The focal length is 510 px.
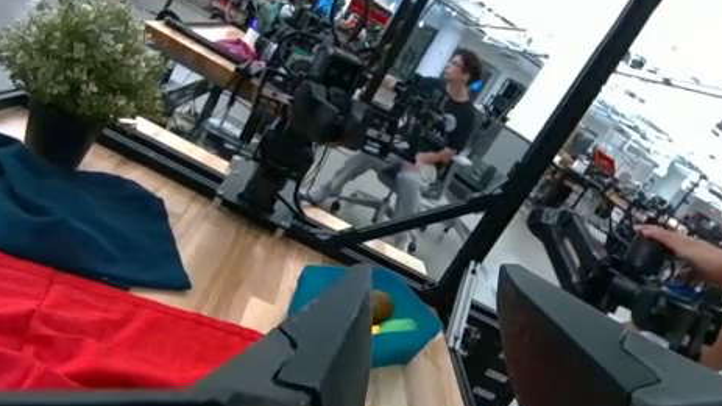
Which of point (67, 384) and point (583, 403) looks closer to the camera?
point (583, 403)

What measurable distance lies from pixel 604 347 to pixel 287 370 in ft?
0.140

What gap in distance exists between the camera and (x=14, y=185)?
0.552 metres

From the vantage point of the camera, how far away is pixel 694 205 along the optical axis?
417.2 centimetres

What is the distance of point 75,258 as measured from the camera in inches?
20.78

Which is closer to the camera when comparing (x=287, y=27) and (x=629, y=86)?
(x=287, y=27)

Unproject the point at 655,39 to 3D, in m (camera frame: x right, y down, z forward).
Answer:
(2.542, -1.405, 4.153)

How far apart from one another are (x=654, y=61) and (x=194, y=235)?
460.7 centimetres

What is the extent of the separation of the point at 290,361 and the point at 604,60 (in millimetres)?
803

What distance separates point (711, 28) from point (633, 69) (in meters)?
0.637

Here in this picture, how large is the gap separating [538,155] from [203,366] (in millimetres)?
574

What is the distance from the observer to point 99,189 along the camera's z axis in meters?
0.670

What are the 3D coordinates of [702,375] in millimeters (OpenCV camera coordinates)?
(42, 21, 59)

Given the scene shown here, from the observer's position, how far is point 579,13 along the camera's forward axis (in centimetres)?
414.4

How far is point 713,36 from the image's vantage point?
388.9cm

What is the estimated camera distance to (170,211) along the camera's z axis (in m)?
0.729

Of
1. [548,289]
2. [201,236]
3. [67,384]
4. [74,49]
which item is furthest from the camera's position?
[201,236]

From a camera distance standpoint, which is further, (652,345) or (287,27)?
(287,27)

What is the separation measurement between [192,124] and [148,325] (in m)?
2.372

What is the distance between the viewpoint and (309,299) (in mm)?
626

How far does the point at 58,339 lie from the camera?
43.1 centimetres

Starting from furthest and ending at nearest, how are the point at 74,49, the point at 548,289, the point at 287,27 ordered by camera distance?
the point at 287,27, the point at 74,49, the point at 548,289

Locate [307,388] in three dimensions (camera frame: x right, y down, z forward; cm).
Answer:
(-0.6, 2.1, 5.9)
